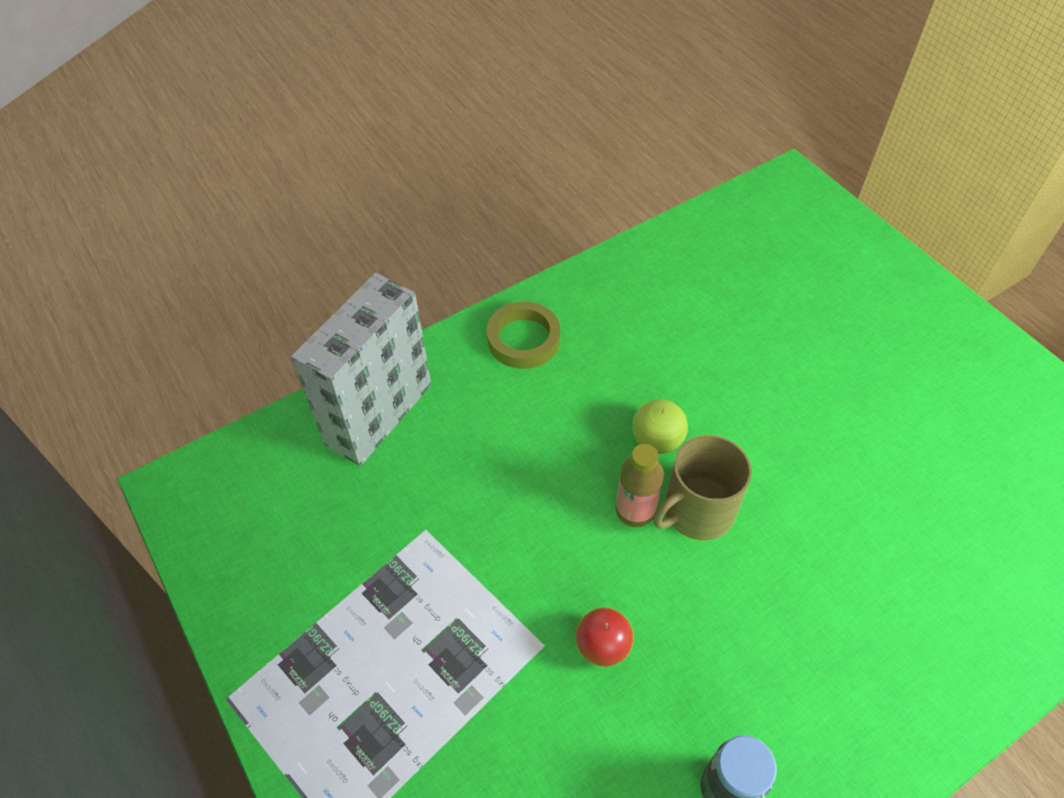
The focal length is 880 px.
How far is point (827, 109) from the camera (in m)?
2.765
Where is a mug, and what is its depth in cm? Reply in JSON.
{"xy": [708, 478], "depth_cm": 114.1}
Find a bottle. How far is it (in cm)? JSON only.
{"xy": [639, 487], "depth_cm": 103.1}
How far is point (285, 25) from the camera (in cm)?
305.5
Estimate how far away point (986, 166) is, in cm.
201.7
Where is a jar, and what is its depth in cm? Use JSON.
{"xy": [739, 770], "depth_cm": 84.2}
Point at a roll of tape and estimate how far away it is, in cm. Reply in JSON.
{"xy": [523, 314], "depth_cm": 129.5}
